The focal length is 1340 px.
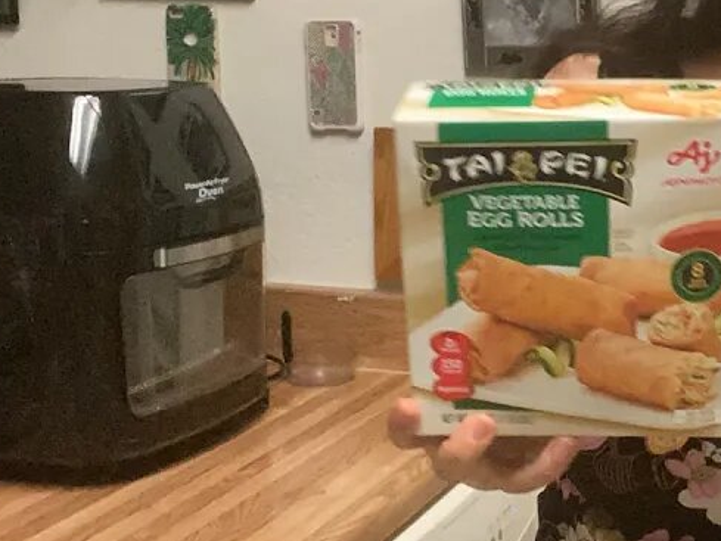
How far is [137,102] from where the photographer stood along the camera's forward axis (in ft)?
4.13

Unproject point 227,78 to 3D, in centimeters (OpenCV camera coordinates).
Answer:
(-15, -22, 160)

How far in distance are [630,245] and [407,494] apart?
1.94 ft

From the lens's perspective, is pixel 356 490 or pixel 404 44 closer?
pixel 356 490

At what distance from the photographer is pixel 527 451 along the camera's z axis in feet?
2.63

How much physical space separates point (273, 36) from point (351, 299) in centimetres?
31

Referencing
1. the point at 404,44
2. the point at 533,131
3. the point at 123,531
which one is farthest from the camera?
the point at 404,44

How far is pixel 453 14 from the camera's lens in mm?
1458

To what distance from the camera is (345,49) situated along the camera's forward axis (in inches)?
59.6

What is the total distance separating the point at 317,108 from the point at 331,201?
0.11 m

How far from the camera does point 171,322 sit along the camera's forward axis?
1.30m

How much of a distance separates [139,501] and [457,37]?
1.94ft

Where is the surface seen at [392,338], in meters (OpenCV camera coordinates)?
(0.04, 0.08, 1.56)

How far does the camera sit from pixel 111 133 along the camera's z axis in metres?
1.23

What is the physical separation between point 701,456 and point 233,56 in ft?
3.03

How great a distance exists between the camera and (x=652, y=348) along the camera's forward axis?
703 mm

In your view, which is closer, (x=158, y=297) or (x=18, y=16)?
(x=158, y=297)

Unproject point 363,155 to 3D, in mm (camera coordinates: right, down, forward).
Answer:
(5, -131, 1547)

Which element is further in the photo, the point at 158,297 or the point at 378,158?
the point at 378,158

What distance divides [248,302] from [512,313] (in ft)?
2.30

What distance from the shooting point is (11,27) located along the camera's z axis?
171cm

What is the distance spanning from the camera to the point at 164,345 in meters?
1.30

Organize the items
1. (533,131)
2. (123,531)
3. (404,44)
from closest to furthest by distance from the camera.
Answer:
(533,131), (123,531), (404,44)
